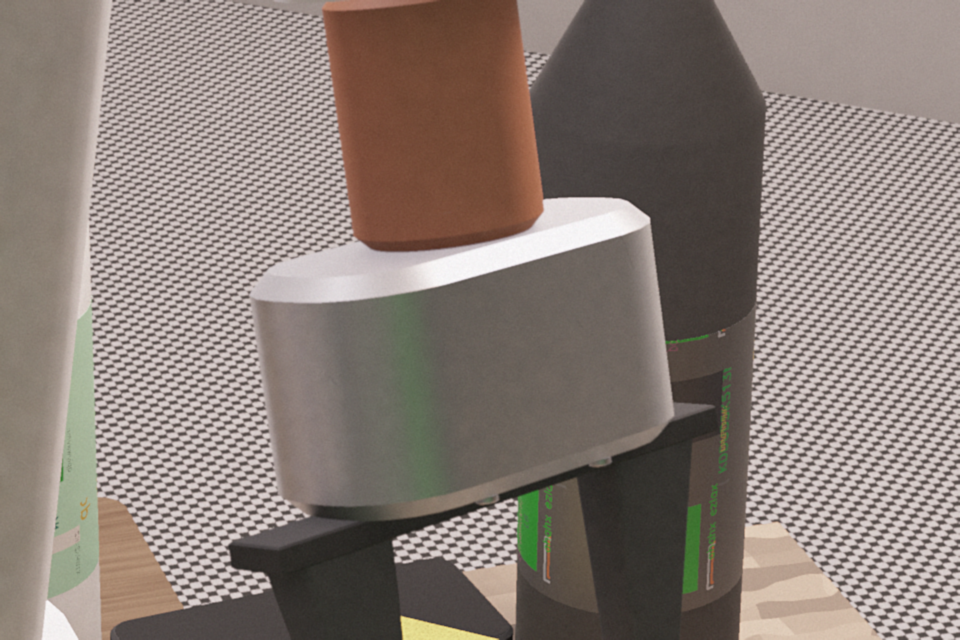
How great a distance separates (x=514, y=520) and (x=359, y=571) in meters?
2.27

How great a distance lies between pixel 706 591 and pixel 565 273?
0.67m

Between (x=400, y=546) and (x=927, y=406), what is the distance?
510mm

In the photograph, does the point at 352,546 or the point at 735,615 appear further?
the point at 735,615

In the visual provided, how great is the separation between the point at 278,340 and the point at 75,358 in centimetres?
64.5

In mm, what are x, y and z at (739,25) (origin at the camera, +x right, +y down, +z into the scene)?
(261, -296, 3888)

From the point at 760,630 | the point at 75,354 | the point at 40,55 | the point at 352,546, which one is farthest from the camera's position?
the point at 760,630

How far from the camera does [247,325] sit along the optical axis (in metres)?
3.39

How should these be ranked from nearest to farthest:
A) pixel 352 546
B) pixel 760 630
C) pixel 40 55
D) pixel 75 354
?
1. pixel 352 546
2. pixel 40 55
3. pixel 75 354
4. pixel 760 630

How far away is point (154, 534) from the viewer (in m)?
3.04

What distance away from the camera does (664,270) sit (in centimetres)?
140.4

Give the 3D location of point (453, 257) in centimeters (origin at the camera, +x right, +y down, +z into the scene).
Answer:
(-0.5, -1.3, 80.3)

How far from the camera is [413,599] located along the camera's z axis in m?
1.54

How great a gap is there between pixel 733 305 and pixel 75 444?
0.828 ft

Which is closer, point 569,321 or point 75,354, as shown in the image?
point 569,321

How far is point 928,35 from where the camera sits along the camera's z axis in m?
3.81

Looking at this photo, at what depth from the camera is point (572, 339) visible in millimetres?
822

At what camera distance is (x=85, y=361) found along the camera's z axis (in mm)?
1449

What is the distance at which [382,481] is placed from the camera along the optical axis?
798 millimetres

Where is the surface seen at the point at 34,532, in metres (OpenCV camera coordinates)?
(-0.124, 0.059, 1.078)

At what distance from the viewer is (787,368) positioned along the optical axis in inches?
131.03

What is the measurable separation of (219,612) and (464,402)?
73.7 cm

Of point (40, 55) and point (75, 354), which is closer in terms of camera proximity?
point (40, 55)
